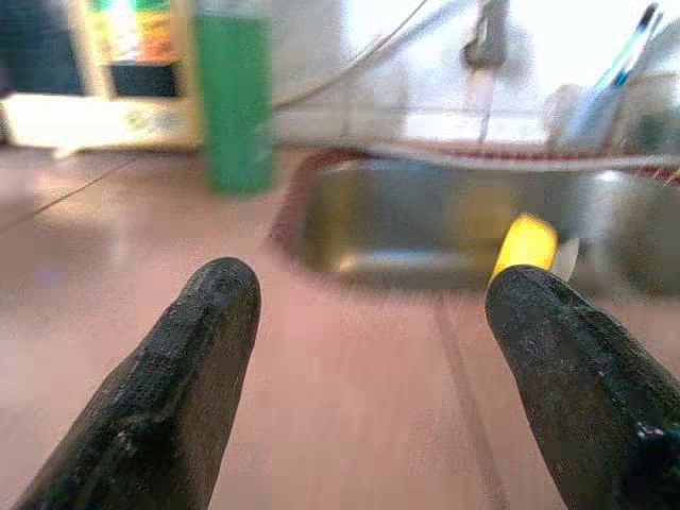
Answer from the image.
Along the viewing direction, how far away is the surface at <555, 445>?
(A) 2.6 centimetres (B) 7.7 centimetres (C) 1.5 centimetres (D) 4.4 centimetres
B
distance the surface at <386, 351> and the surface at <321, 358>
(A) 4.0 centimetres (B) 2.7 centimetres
B
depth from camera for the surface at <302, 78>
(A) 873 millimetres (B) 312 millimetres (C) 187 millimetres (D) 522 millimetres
D
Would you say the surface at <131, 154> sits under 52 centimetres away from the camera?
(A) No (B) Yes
B
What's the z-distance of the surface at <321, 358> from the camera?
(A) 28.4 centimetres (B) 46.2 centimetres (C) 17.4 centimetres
C
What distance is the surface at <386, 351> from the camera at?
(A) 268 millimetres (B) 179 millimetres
B
